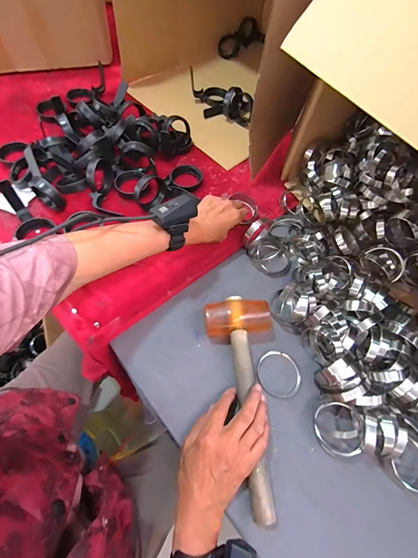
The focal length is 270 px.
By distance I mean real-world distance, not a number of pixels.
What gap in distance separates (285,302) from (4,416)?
51.3cm

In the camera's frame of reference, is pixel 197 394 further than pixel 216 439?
Yes

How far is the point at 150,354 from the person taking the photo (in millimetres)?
440

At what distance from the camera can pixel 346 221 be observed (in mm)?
562

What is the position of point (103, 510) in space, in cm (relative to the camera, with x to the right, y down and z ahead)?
(-15.2, 33.3, 39.0)

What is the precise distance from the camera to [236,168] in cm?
66.1

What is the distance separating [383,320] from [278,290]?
18.2 centimetres

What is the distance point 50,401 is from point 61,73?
0.885 metres

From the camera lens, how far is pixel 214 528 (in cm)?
33.4

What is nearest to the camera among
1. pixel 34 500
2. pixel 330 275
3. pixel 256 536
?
pixel 34 500

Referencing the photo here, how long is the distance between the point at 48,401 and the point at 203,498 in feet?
1.133

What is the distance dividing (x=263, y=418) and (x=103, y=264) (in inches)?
11.76

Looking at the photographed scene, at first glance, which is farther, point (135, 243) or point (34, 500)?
point (135, 243)

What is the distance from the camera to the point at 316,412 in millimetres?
414

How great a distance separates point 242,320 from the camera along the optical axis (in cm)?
44.1

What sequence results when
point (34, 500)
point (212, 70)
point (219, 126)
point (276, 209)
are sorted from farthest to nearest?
point (212, 70) → point (219, 126) → point (276, 209) → point (34, 500)

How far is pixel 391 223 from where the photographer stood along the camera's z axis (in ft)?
1.831

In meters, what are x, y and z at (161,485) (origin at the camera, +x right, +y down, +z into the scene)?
(-0.084, 0.365, 0.479)

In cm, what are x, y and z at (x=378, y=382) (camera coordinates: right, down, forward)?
(25.2, 15.3, 40.3)

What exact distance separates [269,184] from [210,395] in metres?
0.481

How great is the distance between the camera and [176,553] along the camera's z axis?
315mm

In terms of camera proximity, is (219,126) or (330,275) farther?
(219,126)

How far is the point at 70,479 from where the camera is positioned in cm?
30.6
